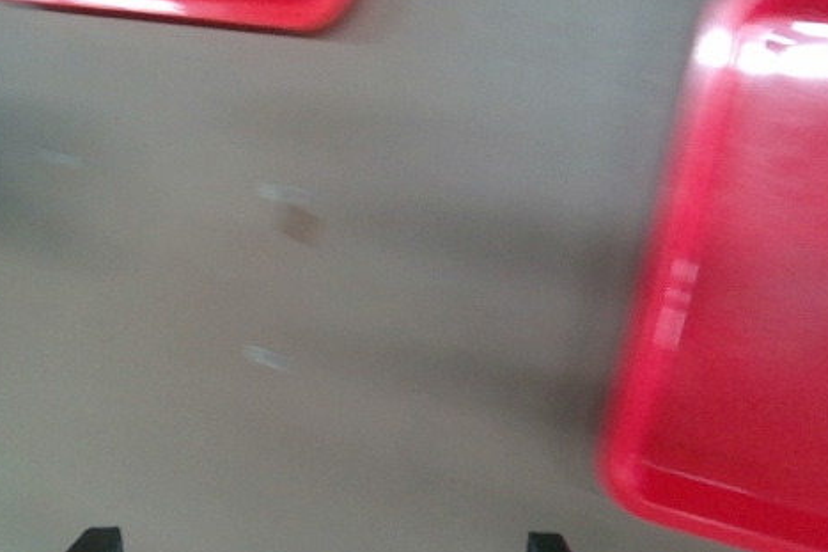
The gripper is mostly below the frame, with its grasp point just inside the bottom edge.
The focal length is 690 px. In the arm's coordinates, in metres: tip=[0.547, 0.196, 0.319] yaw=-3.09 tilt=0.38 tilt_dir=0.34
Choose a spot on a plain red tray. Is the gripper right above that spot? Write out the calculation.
Plain red tray: at (772, 428)
Spot straight below the gripper: (528, 285)
Offset right in the picture ~ 0.155 m
Offset up in the picture ~ -0.082 m
Picture right, in the arm's axes = (cos(yaw), sin(yaw)) = (cos(-3.09), sin(-3.09)) = (-0.999, -0.052)
Picture up, in the arm's axes = (-sin(yaw), cos(yaw)) = (0.052, -0.999)
Move = offset right * picture right + offset up * picture up = 0.155 * (-0.999, -0.052) + (-0.082) * (0.052, -0.999) = (-0.159, 0.074) m
New position = tip + move = (0.547, 0.196) + (-0.159, 0.074) = (0.388, 0.270) m
Distance to move = sqrt((-0.159)**2 + 0.074**2) = 0.175 m
Lined up (within 0.02 m)? 0.175 >= 0.02, so no
